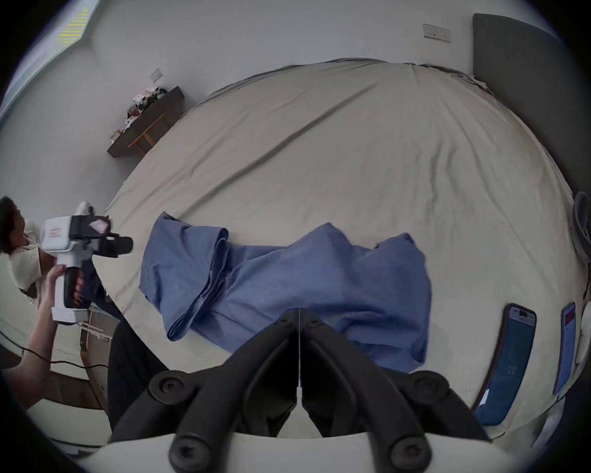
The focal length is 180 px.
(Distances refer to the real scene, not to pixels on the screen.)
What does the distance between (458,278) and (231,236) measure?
317 mm

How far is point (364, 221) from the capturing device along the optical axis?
229 millimetres

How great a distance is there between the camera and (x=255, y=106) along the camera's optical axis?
21.64 inches

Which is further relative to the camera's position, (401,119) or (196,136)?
(196,136)

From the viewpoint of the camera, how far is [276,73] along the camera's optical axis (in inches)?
32.95

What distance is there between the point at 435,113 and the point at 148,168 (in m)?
1.069

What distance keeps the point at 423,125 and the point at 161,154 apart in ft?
3.180

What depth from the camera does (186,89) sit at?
1086 mm

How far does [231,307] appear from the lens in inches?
7.58

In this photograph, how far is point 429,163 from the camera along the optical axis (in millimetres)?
244

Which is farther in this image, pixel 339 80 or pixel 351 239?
pixel 339 80

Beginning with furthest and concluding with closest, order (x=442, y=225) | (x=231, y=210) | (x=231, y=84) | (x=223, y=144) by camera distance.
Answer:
1. (x=231, y=84)
2. (x=223, y=144)
3. (x=231, y=210)
4. (x=442, y=225)

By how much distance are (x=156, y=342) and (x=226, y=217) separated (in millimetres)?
251

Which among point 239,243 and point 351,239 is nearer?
point 351,239

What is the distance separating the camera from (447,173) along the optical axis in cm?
22.5

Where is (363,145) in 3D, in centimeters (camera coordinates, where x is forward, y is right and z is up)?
(30.0, 12.5, 16.9)

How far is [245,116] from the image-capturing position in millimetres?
516

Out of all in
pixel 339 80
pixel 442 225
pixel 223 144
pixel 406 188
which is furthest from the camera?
pixel 339 80

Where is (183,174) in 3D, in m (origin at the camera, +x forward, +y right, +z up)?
(0.433, -0.314, 0.171)

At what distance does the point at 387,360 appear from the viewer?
130 mm

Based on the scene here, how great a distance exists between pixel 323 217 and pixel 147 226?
17.31 inches

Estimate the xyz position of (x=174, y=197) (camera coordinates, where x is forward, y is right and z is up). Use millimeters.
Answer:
(389, -302, 98)
